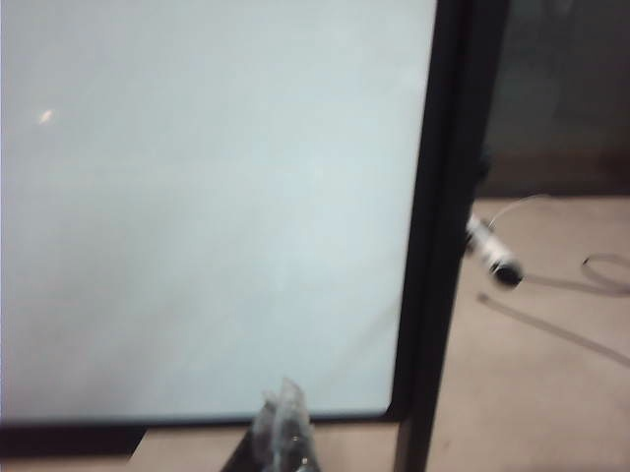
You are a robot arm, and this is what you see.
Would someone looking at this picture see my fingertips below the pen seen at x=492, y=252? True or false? True.
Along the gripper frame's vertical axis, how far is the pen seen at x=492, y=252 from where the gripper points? Down 7.1 cm.
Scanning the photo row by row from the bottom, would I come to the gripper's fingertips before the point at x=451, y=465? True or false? False.
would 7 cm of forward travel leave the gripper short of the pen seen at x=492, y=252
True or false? True.
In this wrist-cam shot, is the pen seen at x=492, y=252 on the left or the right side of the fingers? right
